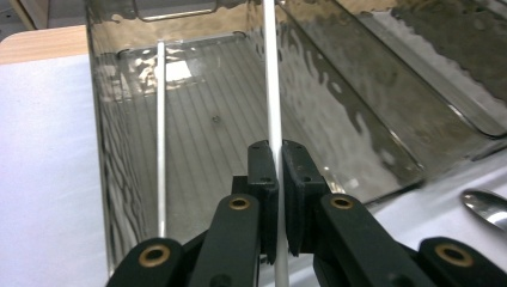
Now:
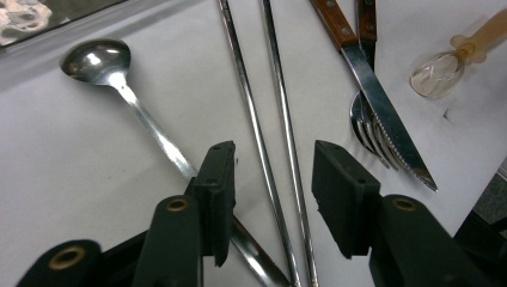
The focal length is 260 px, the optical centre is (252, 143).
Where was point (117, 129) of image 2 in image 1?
out of view
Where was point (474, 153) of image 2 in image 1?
out of view
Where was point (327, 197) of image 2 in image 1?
on the gripper
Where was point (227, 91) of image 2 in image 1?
out of view
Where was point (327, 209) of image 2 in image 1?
on the gripper
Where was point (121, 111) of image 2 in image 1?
out of view
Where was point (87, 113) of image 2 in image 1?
[496, 251]
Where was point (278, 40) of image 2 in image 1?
out of view
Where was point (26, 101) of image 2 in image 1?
[450, 229]
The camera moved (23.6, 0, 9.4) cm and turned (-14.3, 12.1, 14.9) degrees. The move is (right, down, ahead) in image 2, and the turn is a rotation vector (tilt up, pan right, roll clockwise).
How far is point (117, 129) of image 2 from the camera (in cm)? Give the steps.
In image 1: out of view, so can't triangulate
Depth by eye: about 14.0 cm
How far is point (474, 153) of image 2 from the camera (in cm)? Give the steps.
In image 1: out of view, so can't triangulate
Depth by eye: about 17.0 cm
